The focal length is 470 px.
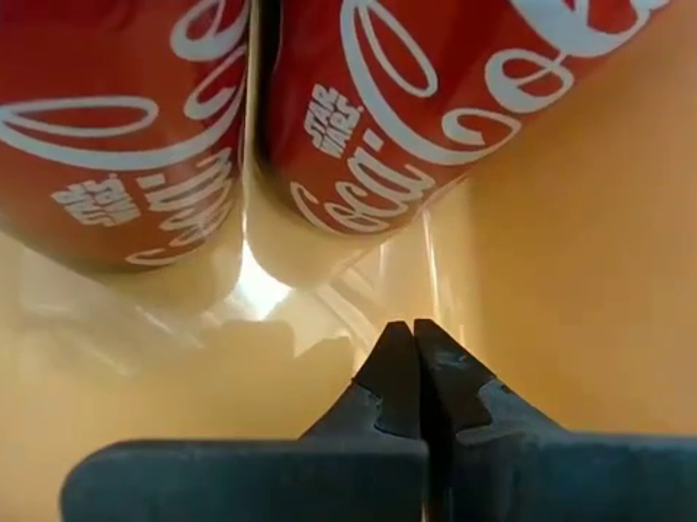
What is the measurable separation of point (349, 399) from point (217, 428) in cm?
8.0

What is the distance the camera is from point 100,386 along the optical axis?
0.428 feet

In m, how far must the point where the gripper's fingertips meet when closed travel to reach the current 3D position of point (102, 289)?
0.09

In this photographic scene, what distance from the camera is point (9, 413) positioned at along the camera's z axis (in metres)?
0.12

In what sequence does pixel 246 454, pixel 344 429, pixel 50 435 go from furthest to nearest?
1. pixel 50 435
2. pixel 344 429
3. pixel 246 454

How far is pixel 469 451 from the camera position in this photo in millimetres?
58

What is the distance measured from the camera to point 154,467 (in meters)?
0.04

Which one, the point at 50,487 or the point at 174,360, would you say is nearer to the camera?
the point at 50,487

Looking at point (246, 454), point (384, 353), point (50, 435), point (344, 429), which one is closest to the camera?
point (246, 454)

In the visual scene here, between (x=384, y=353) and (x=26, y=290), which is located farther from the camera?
(x=26, y=290)

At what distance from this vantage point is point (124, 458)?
35 millimetres

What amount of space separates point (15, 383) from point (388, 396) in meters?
0.11

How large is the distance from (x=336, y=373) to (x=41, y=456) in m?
0.08

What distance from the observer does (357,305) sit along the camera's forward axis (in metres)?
0.15

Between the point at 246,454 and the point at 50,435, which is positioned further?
the point at 50,435

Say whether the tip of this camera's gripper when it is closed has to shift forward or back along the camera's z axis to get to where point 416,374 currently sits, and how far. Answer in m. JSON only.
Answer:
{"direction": "back", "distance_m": 0.030}

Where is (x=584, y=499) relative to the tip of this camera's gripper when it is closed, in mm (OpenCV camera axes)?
(6, 0, -73)

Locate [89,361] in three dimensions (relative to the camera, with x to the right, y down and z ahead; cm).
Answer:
(-7.2, 2.8, 13.2)

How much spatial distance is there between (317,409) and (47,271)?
0.09m

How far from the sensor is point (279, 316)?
5.82 inches

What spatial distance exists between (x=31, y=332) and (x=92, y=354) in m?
0.02

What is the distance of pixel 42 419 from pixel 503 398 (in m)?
0.12

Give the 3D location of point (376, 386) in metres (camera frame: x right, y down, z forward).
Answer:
(0.004, 0.019, 0.072)

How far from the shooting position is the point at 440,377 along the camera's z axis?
76 millimetres

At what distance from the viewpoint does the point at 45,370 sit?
0.13 m

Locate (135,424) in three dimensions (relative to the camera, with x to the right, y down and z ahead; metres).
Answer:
(-0.058, 0.045, 0.129)
